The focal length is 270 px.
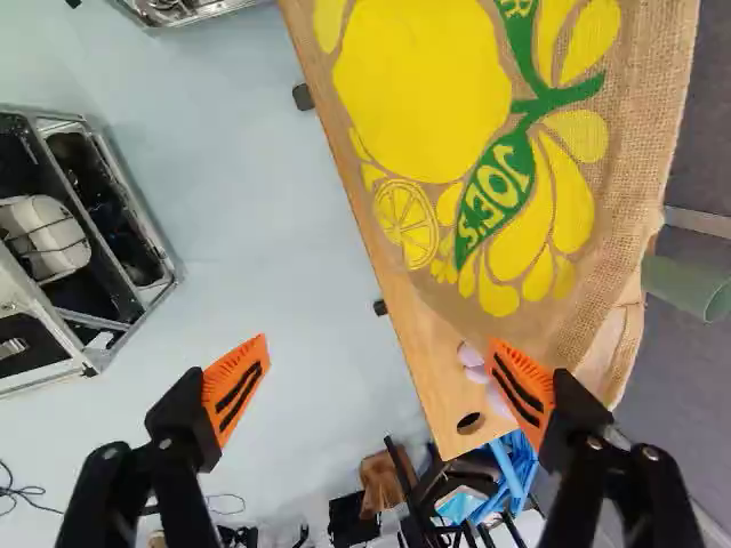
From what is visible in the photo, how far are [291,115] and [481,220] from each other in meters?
0.883

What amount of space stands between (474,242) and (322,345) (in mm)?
1150

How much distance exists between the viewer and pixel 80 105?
0.757m

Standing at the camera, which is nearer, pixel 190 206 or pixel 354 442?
pixel 190 206

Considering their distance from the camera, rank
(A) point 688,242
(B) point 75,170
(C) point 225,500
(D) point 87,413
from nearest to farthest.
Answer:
(A) point 688,242, (B) point 75,170, (D) point 87,413, (C) point 225,500

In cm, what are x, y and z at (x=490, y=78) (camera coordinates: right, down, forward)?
(8.5, -15.3, 20.1)

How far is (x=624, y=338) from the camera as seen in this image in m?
0.217

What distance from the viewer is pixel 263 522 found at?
1822 millimetres

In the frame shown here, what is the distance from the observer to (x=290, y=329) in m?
1.241

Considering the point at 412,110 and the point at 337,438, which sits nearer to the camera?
the point at 412,110

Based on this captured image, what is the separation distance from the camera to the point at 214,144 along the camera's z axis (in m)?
0.879

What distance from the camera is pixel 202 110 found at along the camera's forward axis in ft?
2.737

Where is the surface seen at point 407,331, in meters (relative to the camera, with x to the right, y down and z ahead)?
(0.060, 0.090, 0.524)

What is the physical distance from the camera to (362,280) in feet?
4.007

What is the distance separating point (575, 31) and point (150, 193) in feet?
3.751

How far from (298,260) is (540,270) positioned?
3.291 ft

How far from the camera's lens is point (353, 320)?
1.300 metres

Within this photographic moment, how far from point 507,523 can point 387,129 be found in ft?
9.882

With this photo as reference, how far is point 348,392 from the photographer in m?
1.498

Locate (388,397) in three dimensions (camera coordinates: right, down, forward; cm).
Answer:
(7.6, 65.8, 159.4)

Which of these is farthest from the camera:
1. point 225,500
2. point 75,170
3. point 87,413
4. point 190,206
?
point 225,500

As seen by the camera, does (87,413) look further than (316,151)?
Yes

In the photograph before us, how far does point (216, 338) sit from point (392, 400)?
99.9cm
